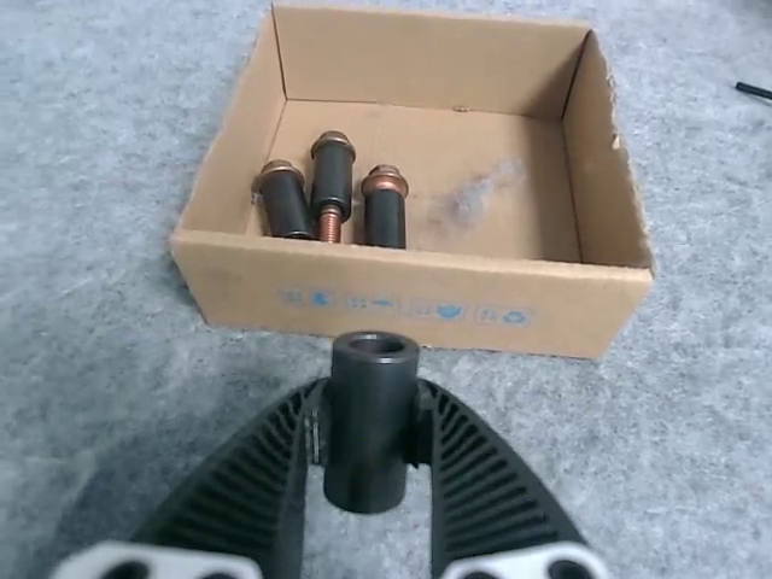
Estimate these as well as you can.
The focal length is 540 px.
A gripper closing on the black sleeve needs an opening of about 0.8 inches.
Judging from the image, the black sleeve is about 1.6 inches long.
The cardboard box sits 7.3 inches from the camera.
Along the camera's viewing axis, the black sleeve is 4.6 inches out.
